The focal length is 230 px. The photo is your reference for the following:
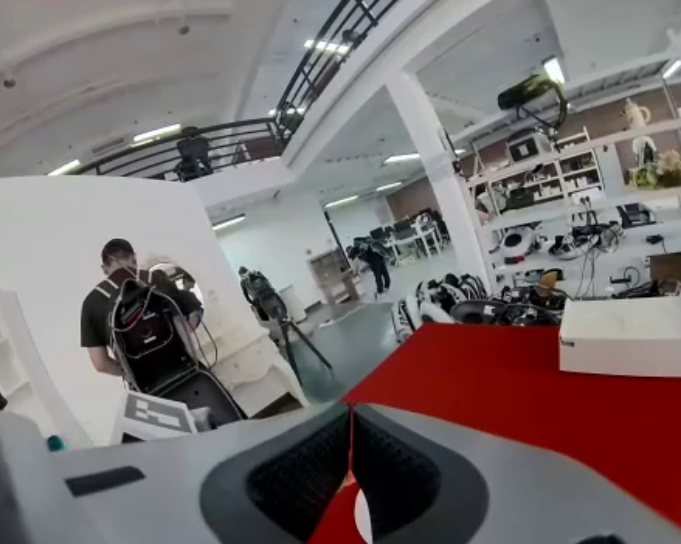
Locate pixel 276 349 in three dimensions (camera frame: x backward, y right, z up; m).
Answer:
(-1.518, -0.438, -0.522)

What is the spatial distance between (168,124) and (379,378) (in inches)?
292.31

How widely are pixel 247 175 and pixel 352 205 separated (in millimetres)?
3119

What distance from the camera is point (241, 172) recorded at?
3.35 meters

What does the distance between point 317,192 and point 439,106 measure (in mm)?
3178

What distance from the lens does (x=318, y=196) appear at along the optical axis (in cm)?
544.7

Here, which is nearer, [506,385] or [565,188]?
[506,385]

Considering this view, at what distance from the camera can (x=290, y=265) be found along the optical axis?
4.89m

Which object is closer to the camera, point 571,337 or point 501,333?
point 571,337

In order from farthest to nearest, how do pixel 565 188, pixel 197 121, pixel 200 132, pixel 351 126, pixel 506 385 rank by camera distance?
1. pixel 197 121
2. pixel 565 188
3. pixel 200 132
4. pixel 351 126
5. pixel 506 385

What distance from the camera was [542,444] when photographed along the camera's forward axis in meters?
0.21

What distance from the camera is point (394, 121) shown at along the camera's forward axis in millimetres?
3298

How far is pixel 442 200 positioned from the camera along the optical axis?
202.8cm

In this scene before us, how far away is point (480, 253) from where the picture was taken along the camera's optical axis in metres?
1.96

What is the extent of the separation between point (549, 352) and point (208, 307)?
1.90 metres

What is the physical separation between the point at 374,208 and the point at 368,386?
20.077 ft

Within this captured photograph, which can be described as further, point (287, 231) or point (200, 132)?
point (287, 231)

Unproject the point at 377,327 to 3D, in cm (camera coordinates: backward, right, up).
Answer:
(-285.1, 46.5, -70.0)

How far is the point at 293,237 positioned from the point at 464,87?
4111mm

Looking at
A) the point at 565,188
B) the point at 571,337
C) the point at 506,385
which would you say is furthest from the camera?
the point at 565,188

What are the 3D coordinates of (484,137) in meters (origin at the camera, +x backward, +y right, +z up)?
(-1.966, 1.418, 1.394)

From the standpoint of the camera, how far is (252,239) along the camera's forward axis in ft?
15.19

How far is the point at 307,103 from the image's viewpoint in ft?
10.97
